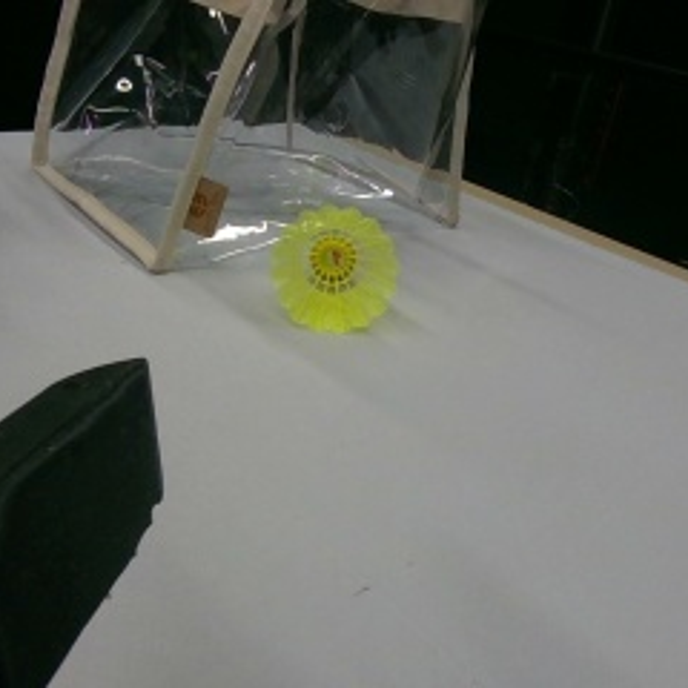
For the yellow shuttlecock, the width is 6.4 centimetres.
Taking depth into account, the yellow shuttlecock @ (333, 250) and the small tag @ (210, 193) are 8.6 centimetres apart.
